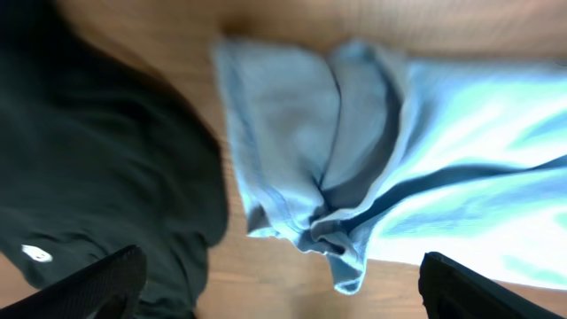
Q1. Compared with the jaws, is the black garment at 111,173 on the left or the right?
A1. left

Q2. Is the separation between the small white tag and the tool tip below 0.6 m? Answer yes or no.
A2. yes

Q3. How far is the black garment at 111,173 beyond where the jaws currently end, along the gripper axis (m)?
A3. 0.100

